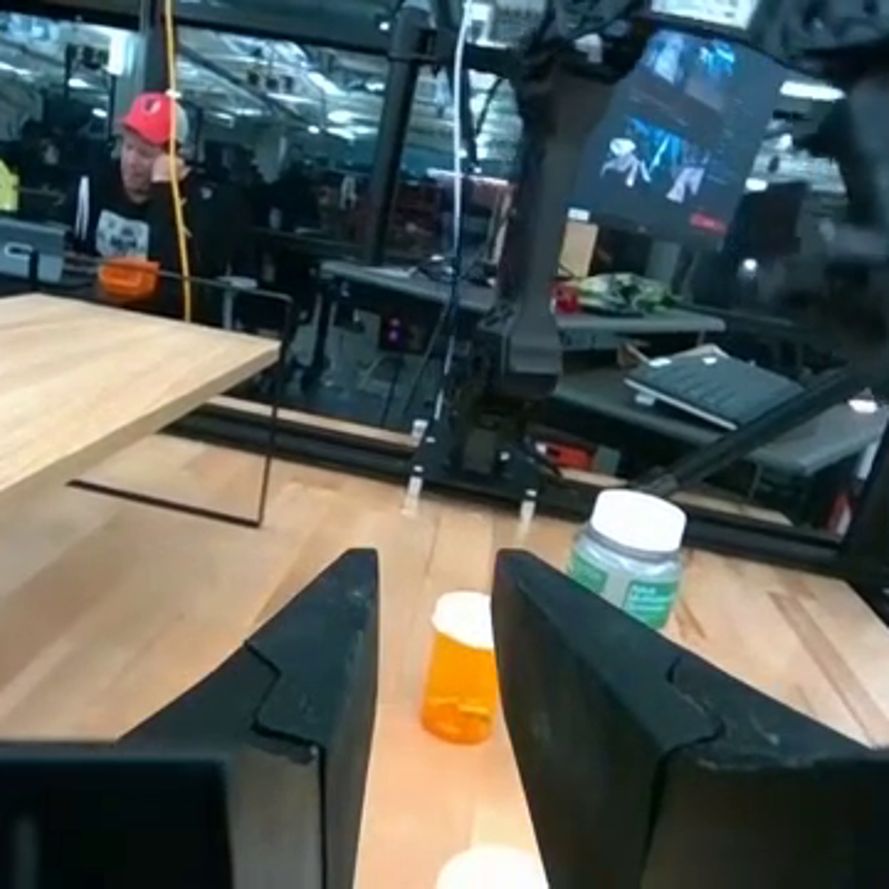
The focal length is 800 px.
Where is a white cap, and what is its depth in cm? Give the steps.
Pixel: (635, 519)
Edge pixels: (592, 509), (683, 532)
Size in pixels = √((683 - 592)² + (532 - 509)²) = 94 px
Physical size ≈ 5.4 cm
Depth = focal length × physical size / size in pixels = 800 × 5.4 / 94 = 46.0 cm
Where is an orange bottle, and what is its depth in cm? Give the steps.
Pixel: (465, 682)
Edge pixels: (460, 593), (460, 742)
Size in pixels = 742 - 593 = 149 px
Physical size ≈ 7.8 cm
Depth = focal length × physical size / size in pixels = 800 × 7.8 / 149 = 41.9 cm
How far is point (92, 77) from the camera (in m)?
2.519
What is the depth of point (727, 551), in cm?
82.5
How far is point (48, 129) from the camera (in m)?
2.571
